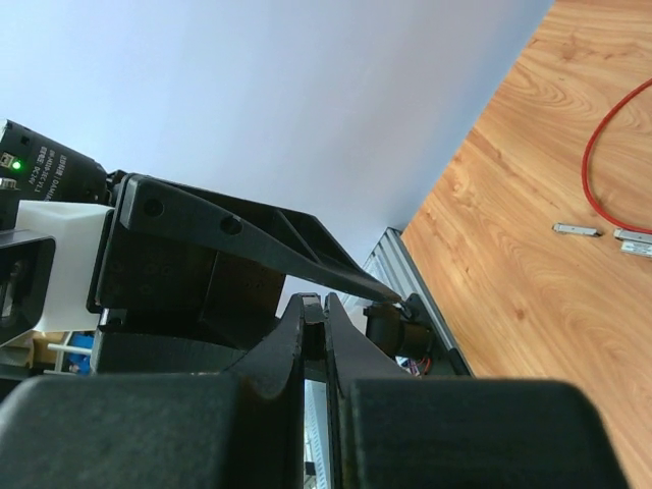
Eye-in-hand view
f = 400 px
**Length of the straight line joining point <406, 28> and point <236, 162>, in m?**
Approx. 0.395 m

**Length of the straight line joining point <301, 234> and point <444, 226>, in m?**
Approx. 0.580 m

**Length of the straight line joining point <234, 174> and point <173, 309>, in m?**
Approx. 0.635 m

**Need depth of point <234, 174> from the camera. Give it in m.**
Approx. 0.794 m

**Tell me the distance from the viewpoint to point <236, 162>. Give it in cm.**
Approx. 77.9 cm

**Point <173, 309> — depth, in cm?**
Approx. 19.1 cm

